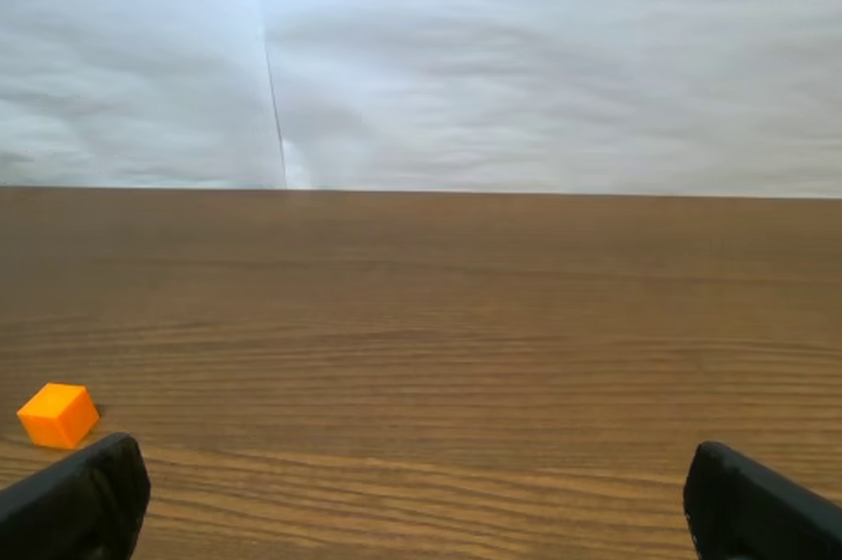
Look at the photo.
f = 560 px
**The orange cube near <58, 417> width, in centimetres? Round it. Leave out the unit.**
4

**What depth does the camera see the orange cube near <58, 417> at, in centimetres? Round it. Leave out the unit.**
31

